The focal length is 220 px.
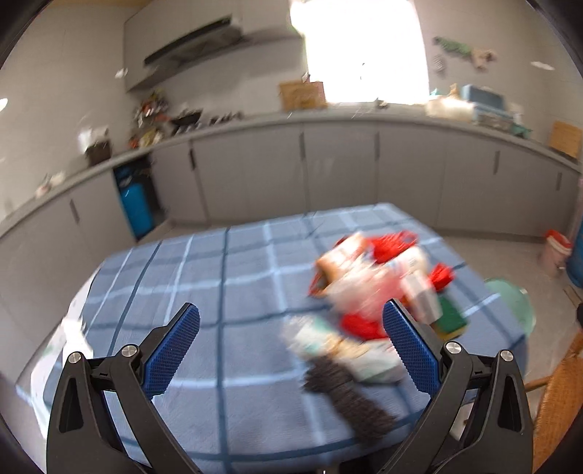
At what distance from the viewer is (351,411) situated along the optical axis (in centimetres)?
16.7

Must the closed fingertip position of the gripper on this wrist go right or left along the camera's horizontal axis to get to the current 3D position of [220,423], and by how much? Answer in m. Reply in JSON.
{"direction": "left", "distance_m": 0.078}

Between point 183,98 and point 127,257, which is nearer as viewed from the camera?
point 127,257

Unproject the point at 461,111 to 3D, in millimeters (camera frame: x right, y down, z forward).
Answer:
(986, -733, 842)

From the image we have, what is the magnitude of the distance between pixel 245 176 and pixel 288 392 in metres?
1.389

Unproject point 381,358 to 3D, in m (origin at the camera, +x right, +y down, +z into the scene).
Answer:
(0.093, 0.120, 0.189)

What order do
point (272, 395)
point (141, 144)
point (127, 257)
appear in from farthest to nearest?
point (141, 144)
point (127, 257)
point (272, 395)

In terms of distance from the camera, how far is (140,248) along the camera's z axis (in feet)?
1.849

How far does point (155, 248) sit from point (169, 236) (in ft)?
4.525

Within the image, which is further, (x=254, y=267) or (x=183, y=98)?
(x=183, y=98)

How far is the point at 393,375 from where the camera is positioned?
0.187m

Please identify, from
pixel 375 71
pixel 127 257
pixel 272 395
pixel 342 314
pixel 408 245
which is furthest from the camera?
pixel 375 71

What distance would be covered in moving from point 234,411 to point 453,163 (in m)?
1.455

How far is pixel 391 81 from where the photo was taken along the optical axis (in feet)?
4.180

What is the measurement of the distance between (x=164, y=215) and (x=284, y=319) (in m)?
1.922

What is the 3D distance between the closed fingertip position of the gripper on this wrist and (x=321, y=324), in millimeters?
156

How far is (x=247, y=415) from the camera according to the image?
19.4 cm

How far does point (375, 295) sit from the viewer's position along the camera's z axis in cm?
24.2

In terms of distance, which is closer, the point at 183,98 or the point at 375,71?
the point at 375,71

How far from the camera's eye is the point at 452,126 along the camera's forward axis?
0.891m

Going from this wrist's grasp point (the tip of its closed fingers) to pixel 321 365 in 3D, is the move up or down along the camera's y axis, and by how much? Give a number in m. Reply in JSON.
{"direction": "down", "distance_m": 0.098}

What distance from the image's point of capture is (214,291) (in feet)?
1.285

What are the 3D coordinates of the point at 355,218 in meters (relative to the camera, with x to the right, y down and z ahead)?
(0.176, -0.056, 0.580)

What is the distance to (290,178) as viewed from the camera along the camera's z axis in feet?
4.478

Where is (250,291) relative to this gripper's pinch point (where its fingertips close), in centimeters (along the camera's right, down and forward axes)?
(-6.8, 5.7, 25.6)

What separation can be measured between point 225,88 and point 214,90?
0.124 m

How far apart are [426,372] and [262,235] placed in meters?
0.503
